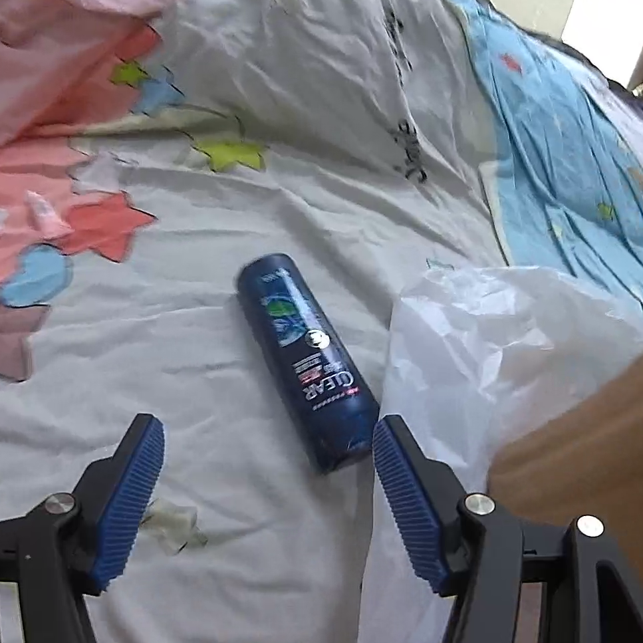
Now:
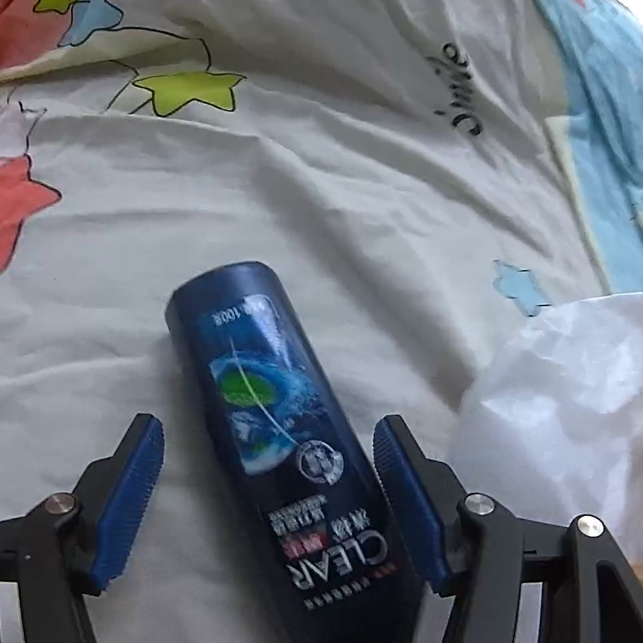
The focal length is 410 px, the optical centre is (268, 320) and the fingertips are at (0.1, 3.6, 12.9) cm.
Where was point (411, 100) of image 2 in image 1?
[377, 161]
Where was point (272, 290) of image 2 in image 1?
[292, 267]
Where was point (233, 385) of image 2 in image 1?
[274, 307]
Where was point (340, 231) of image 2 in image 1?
[328, 242]
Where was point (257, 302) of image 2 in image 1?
[284, 271]
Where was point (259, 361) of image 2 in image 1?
[287, 296]
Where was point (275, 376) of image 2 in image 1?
[296, 302]
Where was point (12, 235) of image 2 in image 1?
[124, 240]
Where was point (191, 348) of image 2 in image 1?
[253, 293]
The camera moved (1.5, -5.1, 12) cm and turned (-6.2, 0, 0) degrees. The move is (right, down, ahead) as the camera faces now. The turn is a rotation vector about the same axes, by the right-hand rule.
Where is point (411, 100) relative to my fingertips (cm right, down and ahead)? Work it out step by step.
Same point in image 1: (377, 161)
Lens distortion: too large to triangulate
Estimated depth ≈ 20.9 cm
Right of the camera ≈ 8.6 cm
Down from the camera ≈ -13.2 cm
From the fingertips = (right, down, depth) - fingertips = (8.6, -13.2, 20.9) - (0.1, 3.6, 12.9) = (8.5, -16.8, 8.0) cm
Would the fingertips close on that exact spot? no
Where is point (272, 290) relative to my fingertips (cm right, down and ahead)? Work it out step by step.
Same point in image 1: (292, 267)
Lens distortion: small
Without the rotation = (292, 267) rotated by (6.2, 0, 0) degrees = (292, 221)
Shift in y = 221 - 290 = -69 px
Pixels from centre = 221 - 320 = -99 px
Depth = (focal length · move down - pixels from centre · move ahead) / shift = (410 · (-5.1) - (-99) · 12) / (-69) = (-2091 - (-1188)) / (-69) = -903 / (-69) = 13.1 cm
Right of the camera = (x - centre x) · depth / focal length = (272 - 268) · 13.1 / 410 = 0.1 cm
Down from the camera = (y - centre y) · depth / focal length = (290 - 320) · 13.1 / 410 = -1.0 cm
From the fingertips = (right, down, depth) - fingertips = (0.1, -1.0, 13.1) - (0.1, 3.6, 12.9) = (0.0, -4.6, 0.2) cm
Would the fingertips close on that exact spot? no
